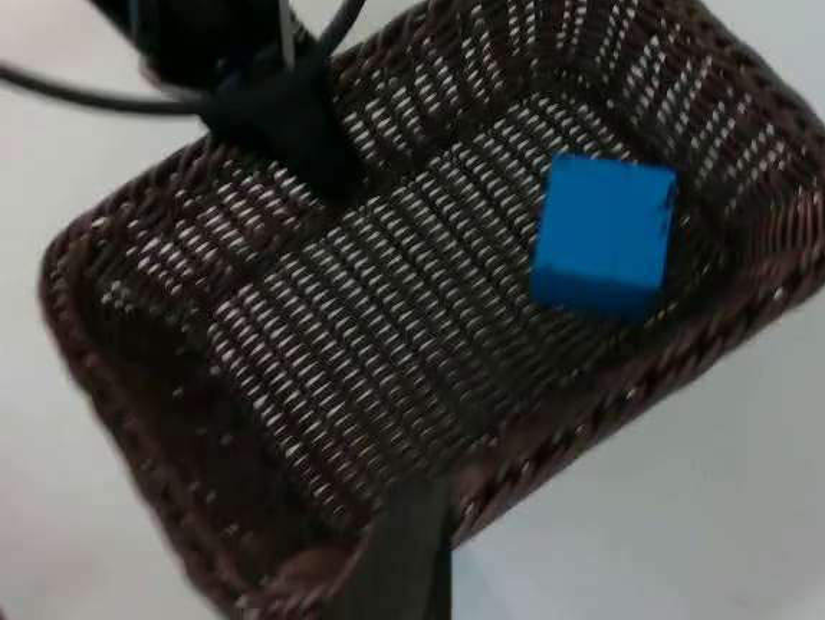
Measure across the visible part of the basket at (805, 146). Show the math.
Physical span ~ 30.6 cm
Opposite edges: (127, 464), (771, 70)
Span in the image = sqrt((771 - 127)**2 + (464 - 70)**2) = 755 px
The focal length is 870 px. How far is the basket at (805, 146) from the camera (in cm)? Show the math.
Distance from the camera = focal length * physical span / span in the image = 870 * 30.6 / 755 = 35.3 cm
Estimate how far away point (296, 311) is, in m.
0.481
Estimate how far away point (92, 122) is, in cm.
57.6
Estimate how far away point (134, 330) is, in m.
0.421
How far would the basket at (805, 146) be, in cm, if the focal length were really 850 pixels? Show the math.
Distance from the camera = focal length * physical span / span in the image = 850 * 30.6 / 755 = 34.5 cm
